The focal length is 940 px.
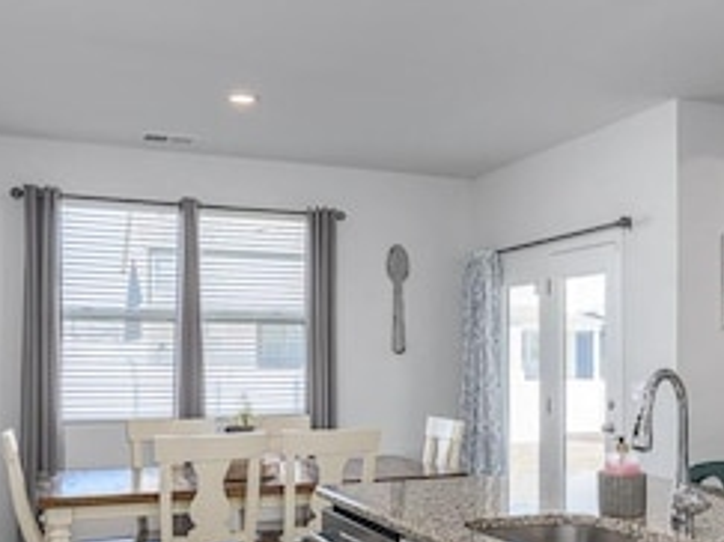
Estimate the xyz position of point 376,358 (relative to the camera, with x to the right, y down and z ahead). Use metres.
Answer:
(0.12, 0.64, 6.66)

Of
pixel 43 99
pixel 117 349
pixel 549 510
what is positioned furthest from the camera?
pixel 117 349

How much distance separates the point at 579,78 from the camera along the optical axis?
454 cm

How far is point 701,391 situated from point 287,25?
2.75m

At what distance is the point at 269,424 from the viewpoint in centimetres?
592

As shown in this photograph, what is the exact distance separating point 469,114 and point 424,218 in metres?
1.73

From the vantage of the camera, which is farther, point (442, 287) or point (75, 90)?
point (442, 287)

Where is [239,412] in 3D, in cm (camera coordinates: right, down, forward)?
(-75, 90, 589)

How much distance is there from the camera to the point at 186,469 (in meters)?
4.66

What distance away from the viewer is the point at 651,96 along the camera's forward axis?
4801mm

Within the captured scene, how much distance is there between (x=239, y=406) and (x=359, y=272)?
4.14 ft

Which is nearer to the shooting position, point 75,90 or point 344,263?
point 75,90

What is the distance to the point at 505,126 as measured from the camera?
550 cm

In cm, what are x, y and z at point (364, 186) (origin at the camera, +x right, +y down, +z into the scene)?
(4, -59, 676)

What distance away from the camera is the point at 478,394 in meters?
6.56

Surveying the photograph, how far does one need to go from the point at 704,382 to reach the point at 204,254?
331 cm

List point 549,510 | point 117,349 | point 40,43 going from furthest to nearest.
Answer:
point 117,349 > point 40,43 > point 549,510

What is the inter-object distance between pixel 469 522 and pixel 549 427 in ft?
12.5

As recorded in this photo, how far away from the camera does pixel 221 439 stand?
13.2ft

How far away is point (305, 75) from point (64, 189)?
2.15 meters

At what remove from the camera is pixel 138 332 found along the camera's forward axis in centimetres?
616

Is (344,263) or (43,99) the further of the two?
(344,263)

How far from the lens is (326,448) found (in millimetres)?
4218
